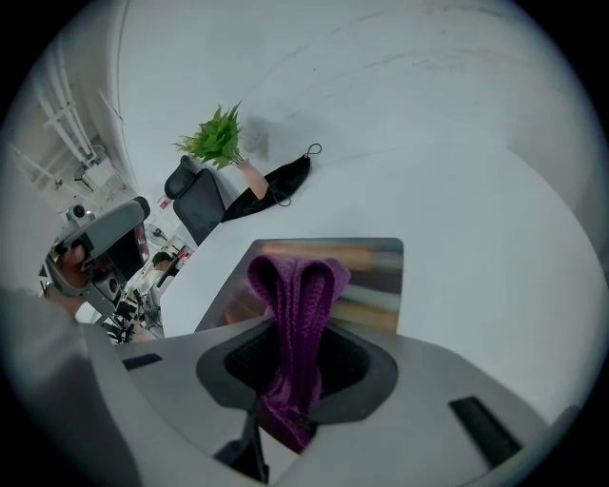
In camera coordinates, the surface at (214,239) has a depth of 0.431 meters.
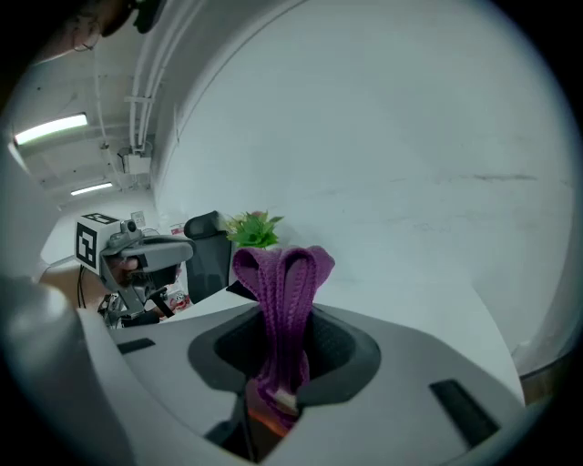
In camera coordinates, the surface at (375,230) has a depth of 0.377 meters.
